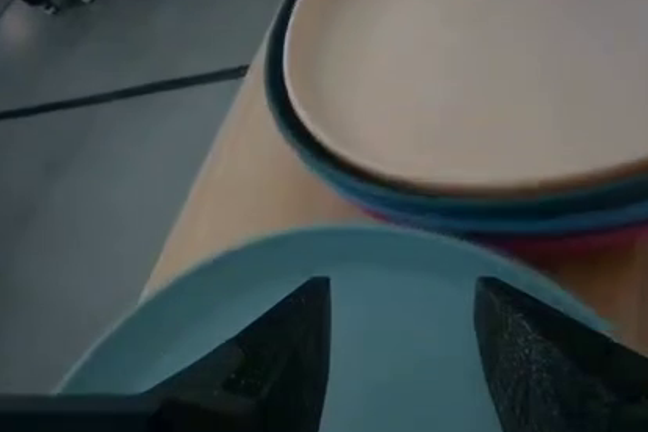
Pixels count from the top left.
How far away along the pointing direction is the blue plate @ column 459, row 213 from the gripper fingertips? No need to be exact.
Roughly 5 cm.
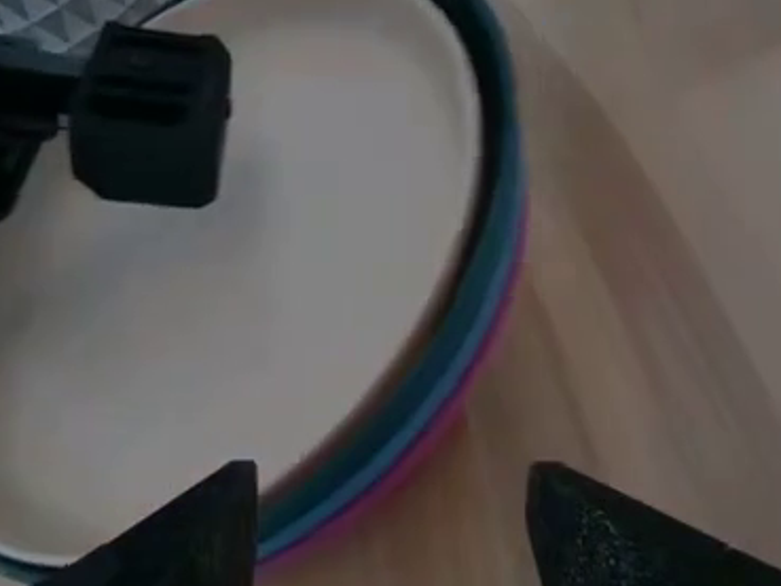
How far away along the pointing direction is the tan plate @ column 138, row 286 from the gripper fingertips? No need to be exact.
Roughly 11 cm.
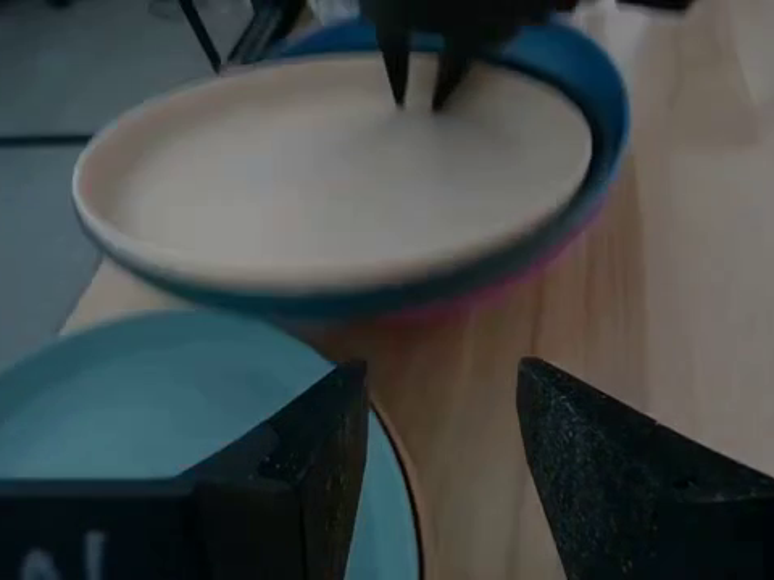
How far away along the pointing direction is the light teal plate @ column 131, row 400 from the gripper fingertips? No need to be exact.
Roughly 7 cm.
